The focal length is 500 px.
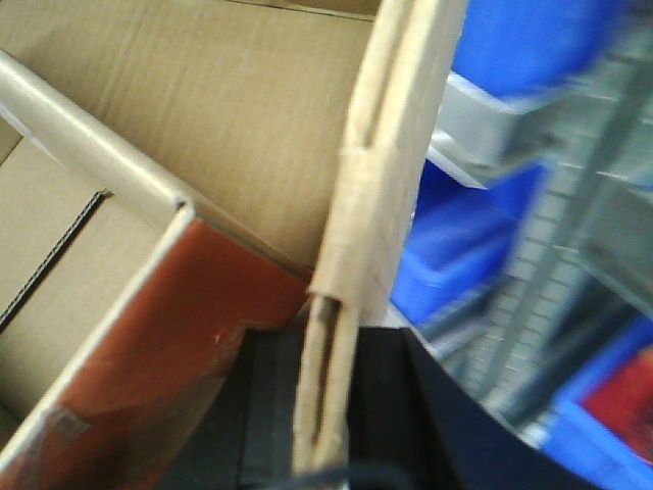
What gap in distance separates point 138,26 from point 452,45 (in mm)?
241

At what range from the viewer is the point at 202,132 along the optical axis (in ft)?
0.978

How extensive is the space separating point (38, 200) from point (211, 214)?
253 mm

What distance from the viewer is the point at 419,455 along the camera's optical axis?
76 mm

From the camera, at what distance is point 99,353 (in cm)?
11.3

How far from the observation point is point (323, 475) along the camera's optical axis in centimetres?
7.1

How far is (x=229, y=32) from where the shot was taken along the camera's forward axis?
0.315 metres

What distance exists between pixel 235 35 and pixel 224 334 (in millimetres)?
226

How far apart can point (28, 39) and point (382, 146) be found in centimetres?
34.8

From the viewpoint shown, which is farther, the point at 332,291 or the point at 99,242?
the point at 99,242

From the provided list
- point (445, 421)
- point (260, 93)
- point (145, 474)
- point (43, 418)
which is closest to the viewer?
point (445, 421)

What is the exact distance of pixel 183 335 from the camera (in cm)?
13.3

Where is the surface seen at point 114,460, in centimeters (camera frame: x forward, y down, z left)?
(15.1, 6.9, 6.2)

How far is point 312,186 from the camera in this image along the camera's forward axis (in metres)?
0.270

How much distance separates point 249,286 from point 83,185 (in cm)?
22.6

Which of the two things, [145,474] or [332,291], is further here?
[145,474]

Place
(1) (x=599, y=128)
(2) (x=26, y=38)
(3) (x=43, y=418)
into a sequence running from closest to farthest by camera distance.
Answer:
(3) (x=43, y=418) → (2) (x=26, y=38) → (1) (x=599, y=128)

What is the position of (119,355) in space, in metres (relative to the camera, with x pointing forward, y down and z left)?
(0.118, 0.029, 0.048)

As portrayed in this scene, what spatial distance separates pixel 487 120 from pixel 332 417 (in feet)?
1.433

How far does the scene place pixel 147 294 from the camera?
0.115m

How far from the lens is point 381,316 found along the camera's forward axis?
148mm

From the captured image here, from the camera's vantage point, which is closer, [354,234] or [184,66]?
[354,234]

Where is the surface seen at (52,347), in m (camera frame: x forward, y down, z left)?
(0.288, 0.067, 0.154)
